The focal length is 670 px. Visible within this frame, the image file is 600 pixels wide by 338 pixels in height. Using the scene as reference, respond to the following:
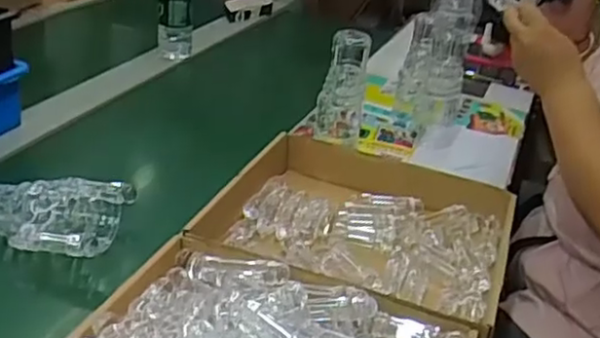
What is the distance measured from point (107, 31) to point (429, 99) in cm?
137.0

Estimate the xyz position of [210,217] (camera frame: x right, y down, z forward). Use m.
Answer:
(-0.095, 0.052, 0.714)

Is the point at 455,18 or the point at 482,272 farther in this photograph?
the point at 455,18

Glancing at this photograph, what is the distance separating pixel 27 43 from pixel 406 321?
123.9cm

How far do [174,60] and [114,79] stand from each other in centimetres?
14.5

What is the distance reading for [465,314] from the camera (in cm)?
68.0

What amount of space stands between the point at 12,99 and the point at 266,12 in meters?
0.794

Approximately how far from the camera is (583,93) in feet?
2.561

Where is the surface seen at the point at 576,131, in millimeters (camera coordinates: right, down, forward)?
(321, -43, 772)

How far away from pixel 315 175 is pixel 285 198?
0.102 meters

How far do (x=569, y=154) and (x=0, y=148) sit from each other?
757 millimetres

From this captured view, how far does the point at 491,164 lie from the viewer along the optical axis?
103.4 centimetres

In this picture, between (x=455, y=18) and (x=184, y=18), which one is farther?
(x=455, y=18)

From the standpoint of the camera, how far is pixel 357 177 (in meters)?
0.913

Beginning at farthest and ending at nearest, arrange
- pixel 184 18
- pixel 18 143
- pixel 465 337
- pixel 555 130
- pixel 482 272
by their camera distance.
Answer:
pixel 184 18 > pixel 18 143 > pixel 555 130 > pixel 482 272 > pixel 465 337

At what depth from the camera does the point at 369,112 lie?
1.164m

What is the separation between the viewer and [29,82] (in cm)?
159.6

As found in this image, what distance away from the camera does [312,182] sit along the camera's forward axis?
912 mm

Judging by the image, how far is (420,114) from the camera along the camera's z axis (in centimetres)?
110.6

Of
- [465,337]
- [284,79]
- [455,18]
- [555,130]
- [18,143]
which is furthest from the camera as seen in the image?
[284,79]

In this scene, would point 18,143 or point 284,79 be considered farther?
point 284,79

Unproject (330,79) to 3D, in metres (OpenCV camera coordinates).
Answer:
(0.044, -0.128, 0.951)

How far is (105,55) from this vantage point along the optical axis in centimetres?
215.9
